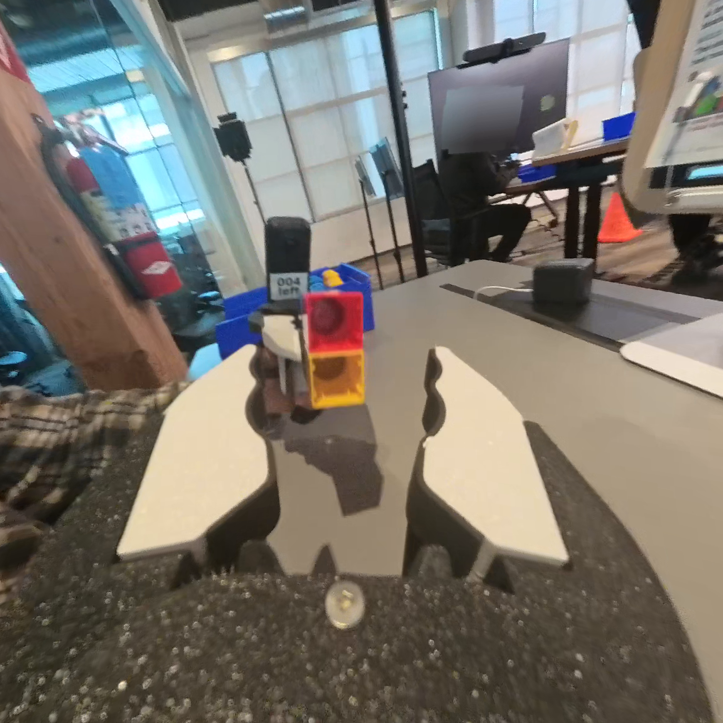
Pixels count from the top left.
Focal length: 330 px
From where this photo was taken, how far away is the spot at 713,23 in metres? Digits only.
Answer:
0.29
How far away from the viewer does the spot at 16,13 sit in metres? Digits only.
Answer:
2.76
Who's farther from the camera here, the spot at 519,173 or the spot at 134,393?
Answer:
spot at 519,173
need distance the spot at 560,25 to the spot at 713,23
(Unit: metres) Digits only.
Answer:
6.85
